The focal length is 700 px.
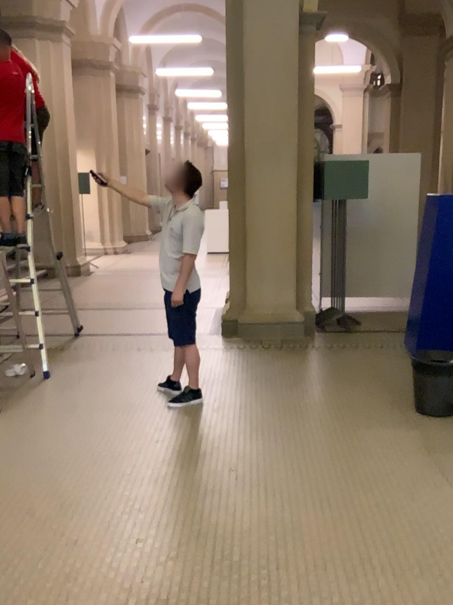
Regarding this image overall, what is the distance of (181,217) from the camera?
16.0ft

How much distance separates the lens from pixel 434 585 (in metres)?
2.69

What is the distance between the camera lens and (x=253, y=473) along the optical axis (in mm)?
3845

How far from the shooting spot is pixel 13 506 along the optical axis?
3.48m

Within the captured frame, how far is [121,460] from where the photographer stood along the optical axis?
406 cm

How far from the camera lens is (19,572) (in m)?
2.87

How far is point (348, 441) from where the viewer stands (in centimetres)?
430

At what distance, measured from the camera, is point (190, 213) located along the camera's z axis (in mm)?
4874

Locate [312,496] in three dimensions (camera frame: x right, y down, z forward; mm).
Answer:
(439, 990, 3527)

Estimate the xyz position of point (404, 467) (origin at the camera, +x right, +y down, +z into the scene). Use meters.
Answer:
(1.00, 0.92, 3.87)

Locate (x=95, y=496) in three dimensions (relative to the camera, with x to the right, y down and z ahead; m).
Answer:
(-0.67, 0.99, 3.58)

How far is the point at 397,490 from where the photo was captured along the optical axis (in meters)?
3.57
